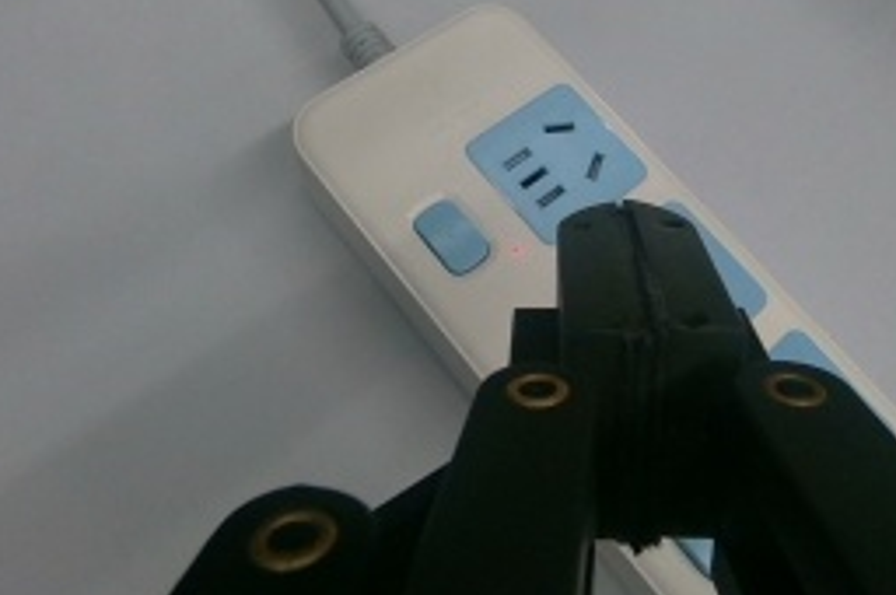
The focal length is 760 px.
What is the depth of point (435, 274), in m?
0.173
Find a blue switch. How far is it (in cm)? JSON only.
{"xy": [449, 229], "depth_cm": 17.7}
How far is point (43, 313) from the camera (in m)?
0.185
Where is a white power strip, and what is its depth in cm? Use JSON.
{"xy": [463, 141], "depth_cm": 18.6}
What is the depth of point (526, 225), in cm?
18.0
